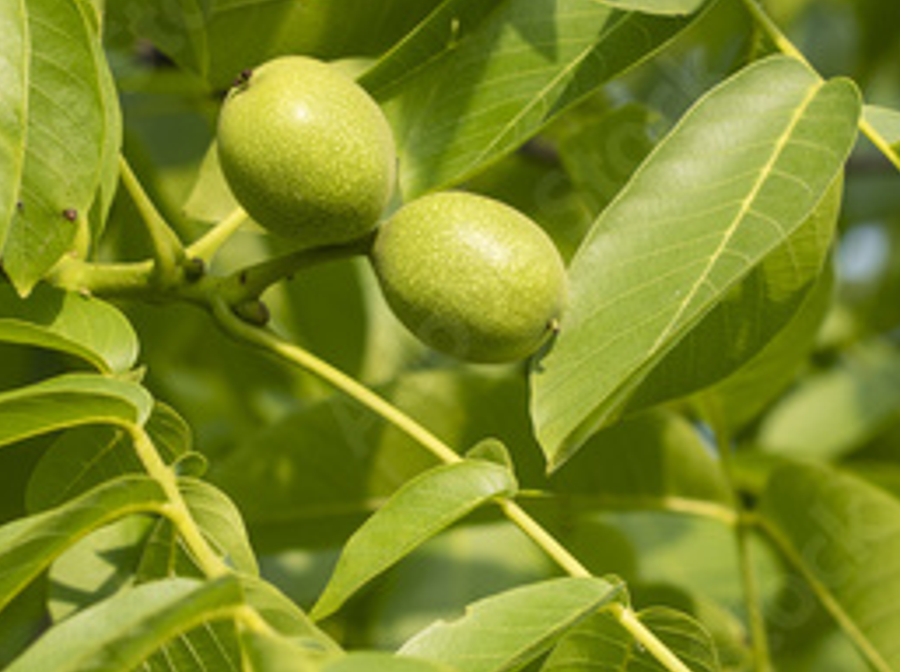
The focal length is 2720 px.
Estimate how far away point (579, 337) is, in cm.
53.0
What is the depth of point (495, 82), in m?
0.561
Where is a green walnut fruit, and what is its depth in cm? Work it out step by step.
Location: (471, 278)
Edges: (383, 229), (555, 323)
Size in pixels = √((555 − 383)² + (323 − 229)²) = 196 px
Real size ≈ 4.0 cm
Distance from the camera = focal length × real size ÷ size in pixels = 2720 × 4.0 ÷ 196 = 55.5 cm
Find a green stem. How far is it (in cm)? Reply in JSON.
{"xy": [509, 512], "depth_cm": 54.0}
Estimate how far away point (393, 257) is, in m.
0.560
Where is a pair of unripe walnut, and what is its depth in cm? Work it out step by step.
Location: (348, 190)
Edges: (229, 96), (548, 334)
Size in pixels = √((548 − 229)² + (334 − 96)²) = 398 px
Real size ≈ 8.0 cm
Distance from the camera = focal length × real size ÷ size in pixels = 2720 × 8.0 ÷ 398 = 54.7 cm
